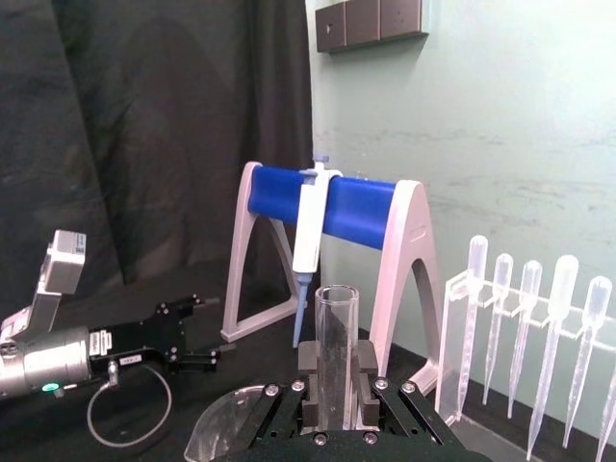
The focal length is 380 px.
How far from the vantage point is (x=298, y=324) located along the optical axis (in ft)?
1.56

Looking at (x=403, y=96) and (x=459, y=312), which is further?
(x=403, y=96)

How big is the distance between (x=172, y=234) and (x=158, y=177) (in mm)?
139

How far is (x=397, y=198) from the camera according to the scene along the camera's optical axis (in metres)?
0.37

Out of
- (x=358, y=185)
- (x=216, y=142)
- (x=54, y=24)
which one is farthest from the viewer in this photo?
(x=216, y=142)

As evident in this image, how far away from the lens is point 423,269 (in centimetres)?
41.8

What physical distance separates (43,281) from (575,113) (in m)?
0.73

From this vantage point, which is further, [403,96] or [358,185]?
[403,96]

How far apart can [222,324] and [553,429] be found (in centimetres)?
49.1

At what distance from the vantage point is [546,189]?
2.106 ft

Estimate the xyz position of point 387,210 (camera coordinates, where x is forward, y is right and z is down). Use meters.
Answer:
(0.392, 0.083, -0.022)

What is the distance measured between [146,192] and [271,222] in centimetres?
36.6

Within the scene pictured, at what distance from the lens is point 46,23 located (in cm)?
62.9

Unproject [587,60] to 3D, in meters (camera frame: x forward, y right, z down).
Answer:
(0.559, 0.417, -0.256)

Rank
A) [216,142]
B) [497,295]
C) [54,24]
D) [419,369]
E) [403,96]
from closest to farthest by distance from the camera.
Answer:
[497,295]
[419,369]
[54,24]
[403,96]
[216,142]

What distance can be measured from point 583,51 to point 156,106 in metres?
0.77

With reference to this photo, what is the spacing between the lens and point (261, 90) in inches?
35.40

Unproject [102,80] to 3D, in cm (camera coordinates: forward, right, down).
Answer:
(71.5, -39.0, -28.9)

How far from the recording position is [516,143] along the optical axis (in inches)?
25.90

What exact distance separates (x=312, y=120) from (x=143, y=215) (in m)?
0.48

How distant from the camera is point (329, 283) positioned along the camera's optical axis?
44.34 inches

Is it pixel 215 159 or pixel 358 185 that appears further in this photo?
pixel 215 159

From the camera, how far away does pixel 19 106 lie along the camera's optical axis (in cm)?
63.3
